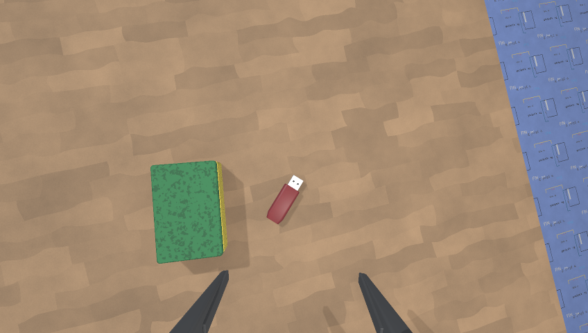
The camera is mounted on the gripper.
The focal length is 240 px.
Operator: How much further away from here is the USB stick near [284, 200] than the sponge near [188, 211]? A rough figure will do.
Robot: Looks like 32 millimetres.
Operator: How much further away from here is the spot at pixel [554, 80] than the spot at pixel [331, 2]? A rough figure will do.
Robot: Looks like 876 millimetres.
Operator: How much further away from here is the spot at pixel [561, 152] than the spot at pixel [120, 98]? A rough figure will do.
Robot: Looks like 895 millimetres.
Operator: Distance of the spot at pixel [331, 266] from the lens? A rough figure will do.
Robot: It's 255 millimetres away.
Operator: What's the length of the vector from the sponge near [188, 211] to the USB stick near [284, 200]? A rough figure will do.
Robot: Just about 89 millimetres.
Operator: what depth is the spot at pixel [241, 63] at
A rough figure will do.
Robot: Close to 252 millimetres.
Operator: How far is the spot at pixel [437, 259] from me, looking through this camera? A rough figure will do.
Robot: 270 millimetres.
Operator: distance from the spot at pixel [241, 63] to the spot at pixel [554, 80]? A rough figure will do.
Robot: Best guess: 1607 millimetres.
